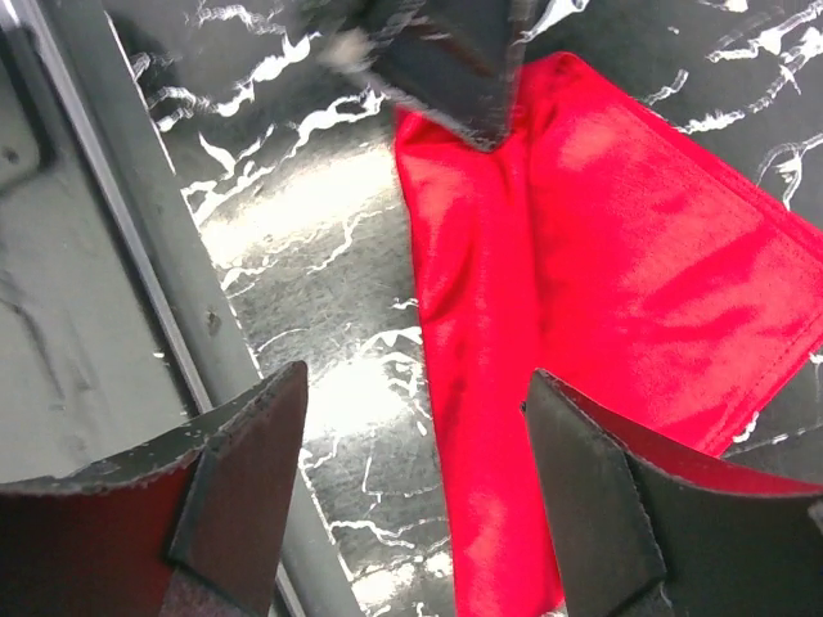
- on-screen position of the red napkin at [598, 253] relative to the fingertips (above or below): Above.
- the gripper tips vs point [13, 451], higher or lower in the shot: Higher.
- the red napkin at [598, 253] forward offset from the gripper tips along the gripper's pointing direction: 8.1 centimetres.
